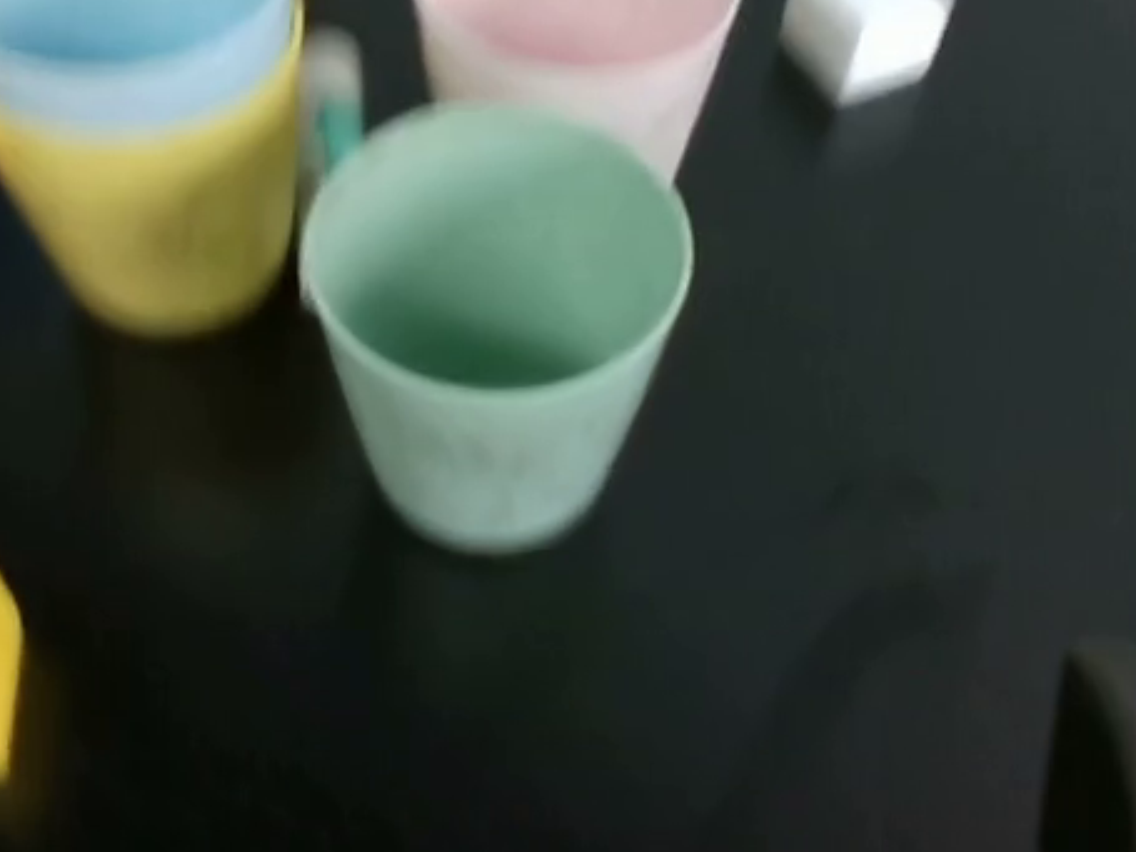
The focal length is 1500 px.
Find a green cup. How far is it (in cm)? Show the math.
Pixel: (495, 313)
Endpoints: (392, 504), (557, 118)
Span in the image = √((557 - 392)² + (504 - 118)²) = 420 px
Real span ≈ 9.9 cm
Depth = focal length · real span / span in the image = 1500 · 9.9 / 420 = 35.4 cm
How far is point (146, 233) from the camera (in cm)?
35.8
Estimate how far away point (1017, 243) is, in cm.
42.6
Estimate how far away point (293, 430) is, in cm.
38.3
